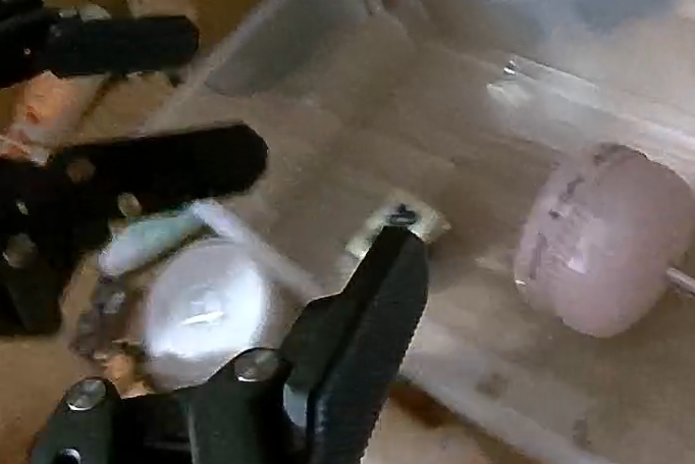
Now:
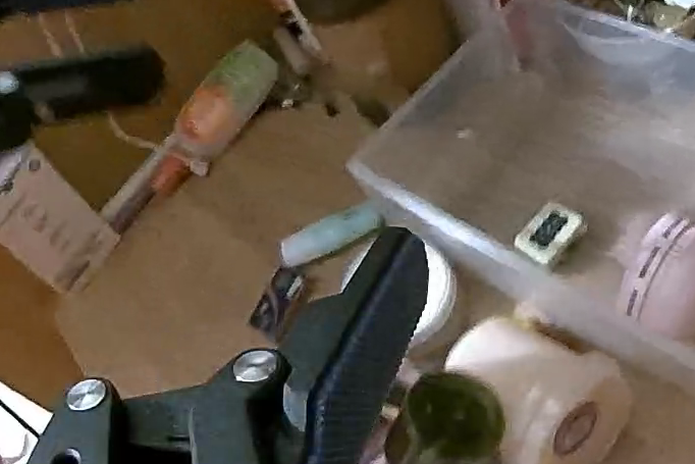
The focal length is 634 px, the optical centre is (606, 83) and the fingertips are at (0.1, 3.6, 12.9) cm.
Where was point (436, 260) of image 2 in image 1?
[251, 273]
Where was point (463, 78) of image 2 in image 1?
[294, 25]
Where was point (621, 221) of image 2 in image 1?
[501, 214]
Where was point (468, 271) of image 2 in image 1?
[291, 287]
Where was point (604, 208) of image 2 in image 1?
[479, 197]
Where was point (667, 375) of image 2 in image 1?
[552, 462]
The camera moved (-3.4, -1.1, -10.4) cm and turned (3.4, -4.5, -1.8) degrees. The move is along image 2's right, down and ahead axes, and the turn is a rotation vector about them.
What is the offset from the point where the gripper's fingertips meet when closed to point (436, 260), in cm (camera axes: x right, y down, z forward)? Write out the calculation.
Match in image 1: (251, 273)
Lens distortion: too large to triangulate
Depth ≈ 32.3 cm
Right of the camera ≈ -9.1 cm
Down from the camera ≈ 9.5 cm
From the fingertips = (right, down, depth) - fingertips = (-9.1, 9.5, 32.3) - (0.1, 3.6, 12.9) = (-9.2, 5.9, 19.4) cm
Between the fingers? no
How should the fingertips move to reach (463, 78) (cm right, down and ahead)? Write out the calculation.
Match in image 1: (294, 25)
Lens distortion: too large to triangulate
Depth ≈ 36.6 cm
Right of the camera = (x - centre x) · depth / focal length = (463 - 606) · 36.6 / 634 = -8.3 cm
Down from the camera = (y - centre y) · depth / focal length = (78 - 83) · 36.6 / 634 = -0.3 cm
From the fingertips = (right, down, depth) - fingertips = (-8.3, -0.3, 36.6) - (0.1, 3.6, 12.9) = (-8.4, -3.9, 23.7) cm
Between the fingers? no
